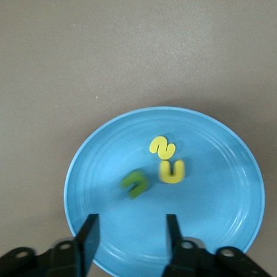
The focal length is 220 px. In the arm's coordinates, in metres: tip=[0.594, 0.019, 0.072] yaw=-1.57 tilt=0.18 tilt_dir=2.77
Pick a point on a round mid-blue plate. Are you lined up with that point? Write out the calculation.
Round mid-blue plate: pixel (213, 197)
Where the gripper would land: (140, 184)
Offset right in the picture ≈ 0.075 m
Offset up in the picture ≈ -0.014 m
Picture right, in the arm's axes = (cos(yaw), sin(yaw)) = (cos(-1.57), sin(-1.57)) = (0.001, -1.000)
Picture up, in the arm's axes = (-sin(yaw), cos(yaw)) = (1.000, 0.001)
Move = offset right · picture right + offset up · picture up = 0.075 · (0.001, -1.000) + (-0.014) · (1.000, 0.001) = (-0.014, -0.075) m
Goal = tip + move = (0.594, 0.019) + (-0.014, -0.075) = (0.580, -0.056) m
Length of the move = √((-0.014)² + (-0.075)²) = 0.076 m
Lined up (within 0.02 m)? 0.076 ≥ 0.02, so no
